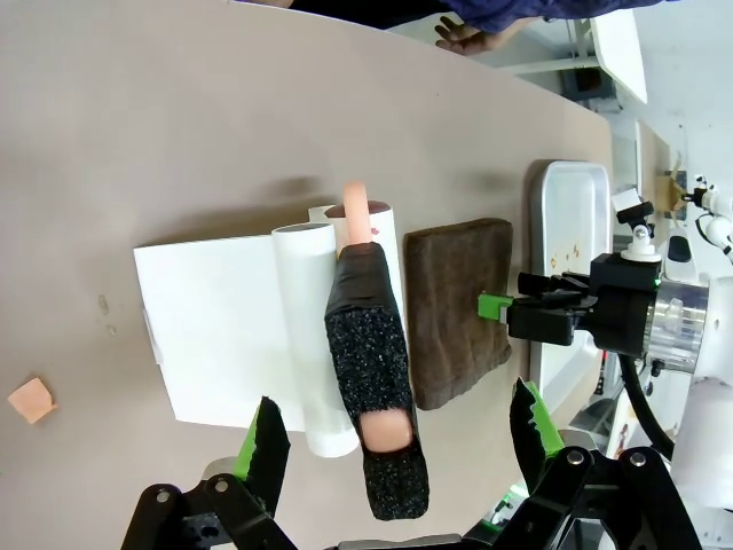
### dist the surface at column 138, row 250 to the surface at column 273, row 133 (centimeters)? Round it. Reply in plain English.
My estimate is 11 centimetres.

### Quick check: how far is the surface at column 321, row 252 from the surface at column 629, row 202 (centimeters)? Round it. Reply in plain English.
I'd say 27 centimetres.

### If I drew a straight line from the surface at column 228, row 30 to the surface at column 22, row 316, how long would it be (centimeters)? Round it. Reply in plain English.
Roughly 20 centimetres in a straight line.

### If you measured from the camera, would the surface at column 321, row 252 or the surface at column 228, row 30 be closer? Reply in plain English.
The surface at column 321, row 252, I think.

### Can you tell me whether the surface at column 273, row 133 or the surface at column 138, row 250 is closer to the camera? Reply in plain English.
The surface at column 138, row 250 is the nearer one.

